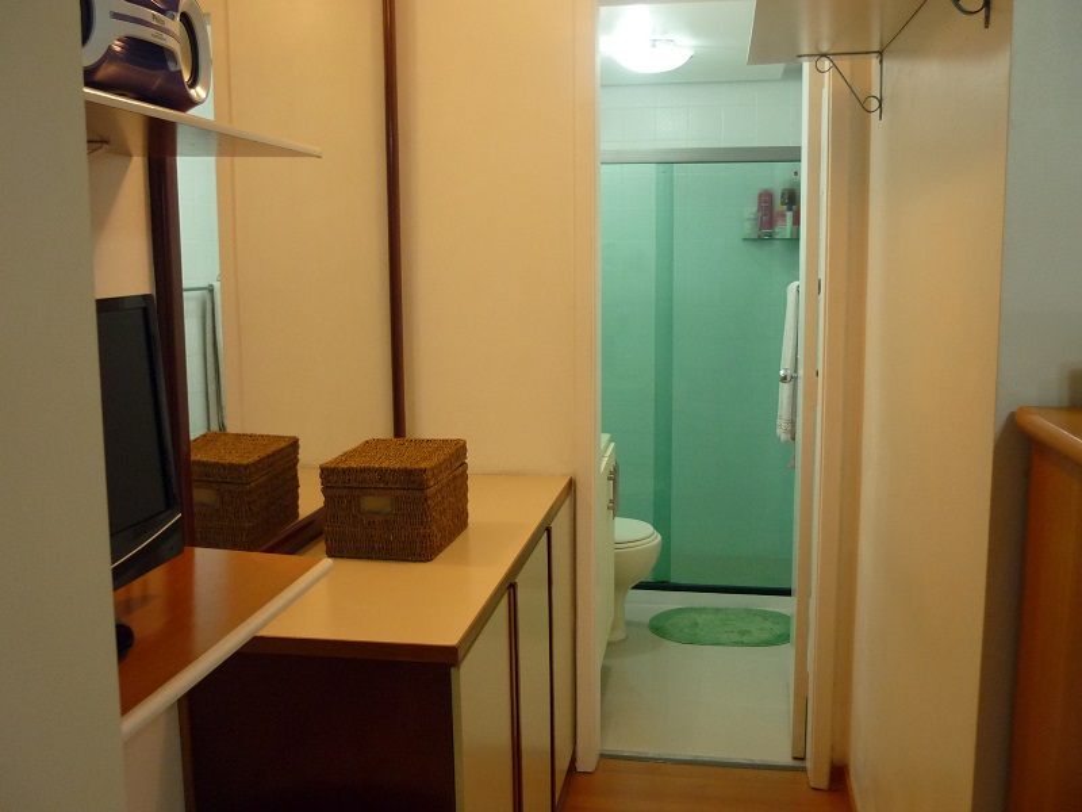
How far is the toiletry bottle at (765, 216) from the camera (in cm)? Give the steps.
Edge pixels: (766, 188), (765, 237)
Real size ≈ 22.2 cm
Size in the image = √((766 − 765)² + (237 − 188)²) = 49 px
Focal length ≈ 1030 px
Distance from the camera = focal length × real size / size in the image = 1030 × 22.2 / 49 = 466.7 cm
